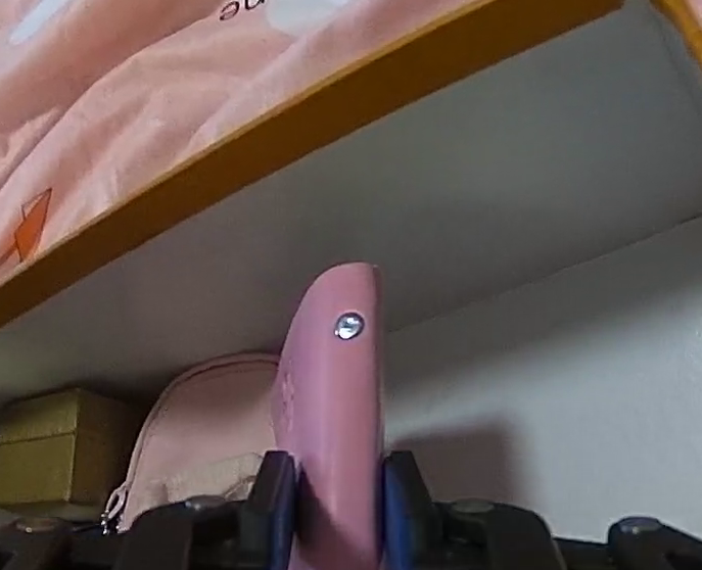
[request] What's the camera's distance to the gold box near column 57, row 445?
[reply] ~26.6 centimeters
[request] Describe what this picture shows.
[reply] A gripper holds a pink item with a shiny metal stud under a shelf, with a pale pink bag and a gold box behind it.
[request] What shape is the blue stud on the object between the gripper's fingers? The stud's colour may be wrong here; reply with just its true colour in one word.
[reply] Silver
[request] Tell me the distance from the camera to the point near column 334, row 420.
[reply] ~13.8 centimeters
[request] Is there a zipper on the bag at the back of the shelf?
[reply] Yes, there is.
